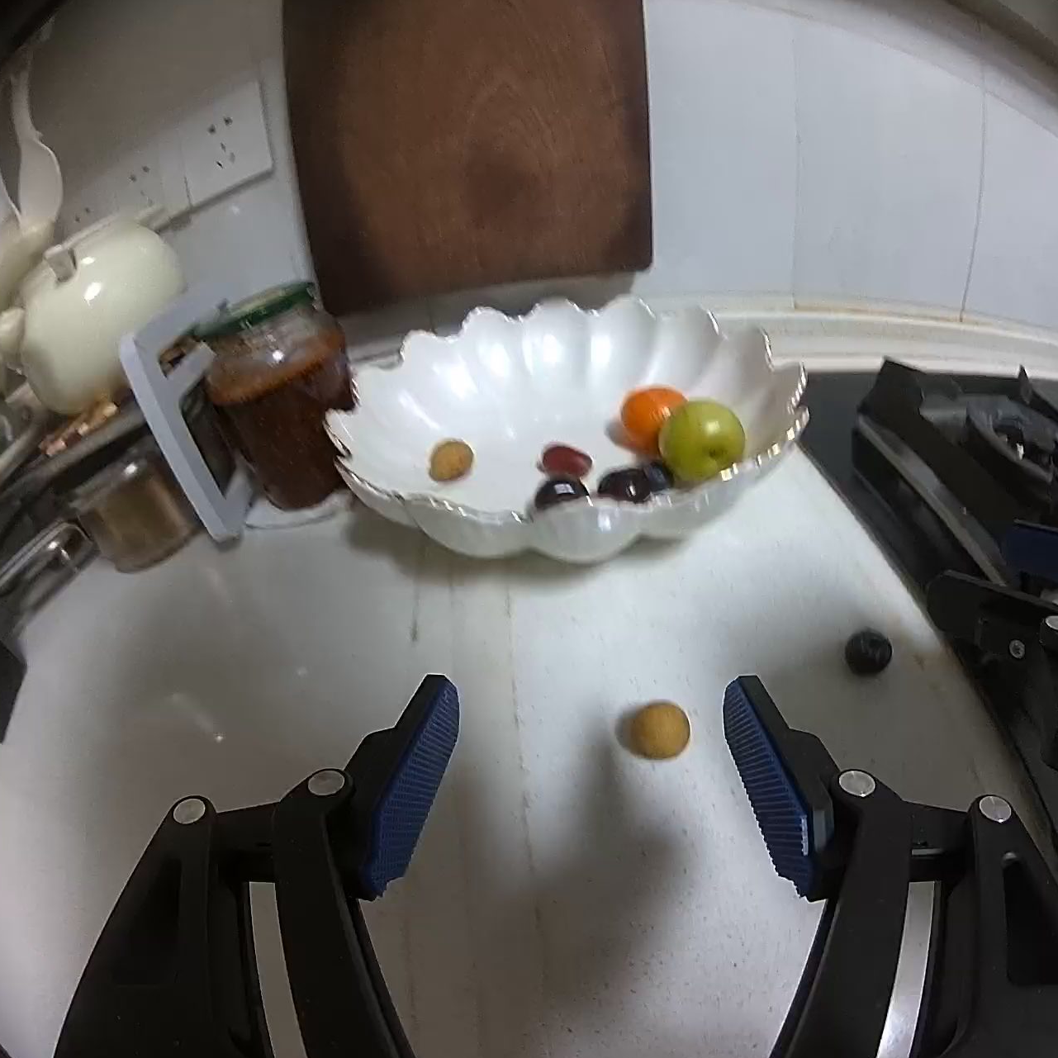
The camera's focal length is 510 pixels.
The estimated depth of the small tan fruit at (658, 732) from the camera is 17.6 cm.
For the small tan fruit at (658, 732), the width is 2.3 cm.
